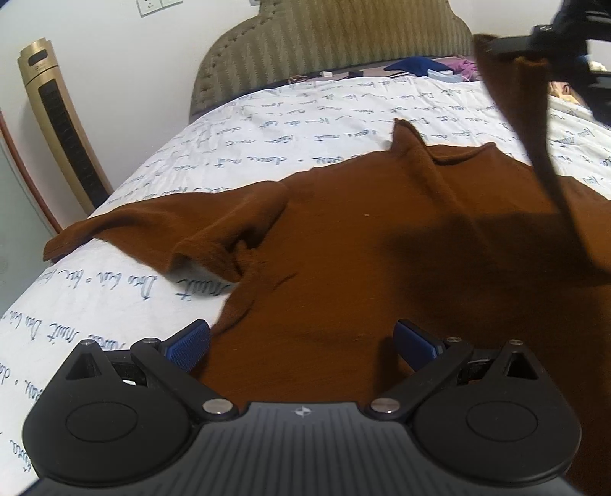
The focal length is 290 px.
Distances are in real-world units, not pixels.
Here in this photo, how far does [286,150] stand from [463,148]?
23.2cm

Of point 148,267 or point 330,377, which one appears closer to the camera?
point 330,377

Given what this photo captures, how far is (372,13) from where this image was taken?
1.014m

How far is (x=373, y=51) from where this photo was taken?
1148 mm

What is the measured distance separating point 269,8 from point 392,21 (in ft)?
2.310

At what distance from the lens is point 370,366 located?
146 millimetres

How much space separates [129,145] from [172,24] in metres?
0.508

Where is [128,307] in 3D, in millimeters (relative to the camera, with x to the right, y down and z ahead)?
(-144, 45, 204)

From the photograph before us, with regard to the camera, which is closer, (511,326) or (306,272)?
(511,326)

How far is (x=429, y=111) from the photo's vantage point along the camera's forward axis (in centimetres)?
42.4

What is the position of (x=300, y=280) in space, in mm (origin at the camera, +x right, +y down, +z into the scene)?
(-1, 19, 201)

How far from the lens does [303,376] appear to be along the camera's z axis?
14.9 centimetres

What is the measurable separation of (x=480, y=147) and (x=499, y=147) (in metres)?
0.058

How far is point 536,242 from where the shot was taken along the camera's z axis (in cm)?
17.9

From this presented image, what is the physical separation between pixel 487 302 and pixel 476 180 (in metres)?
0.160

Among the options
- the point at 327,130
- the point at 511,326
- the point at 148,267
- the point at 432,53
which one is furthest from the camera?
the point at 432,53

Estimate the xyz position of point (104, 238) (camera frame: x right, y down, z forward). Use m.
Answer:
(-0.225, -0.017, 0.271)

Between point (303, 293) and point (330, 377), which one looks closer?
point (330, 377)

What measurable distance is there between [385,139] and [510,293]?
10.42 inches

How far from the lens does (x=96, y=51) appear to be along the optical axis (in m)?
0.628

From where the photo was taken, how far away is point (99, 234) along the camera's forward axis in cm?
28.0

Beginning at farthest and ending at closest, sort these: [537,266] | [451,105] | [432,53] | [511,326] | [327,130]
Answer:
1. [432,53]
2. [451,105]
3. [327,130]
4. [537,266]
5. [511,326]

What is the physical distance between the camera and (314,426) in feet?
0.176
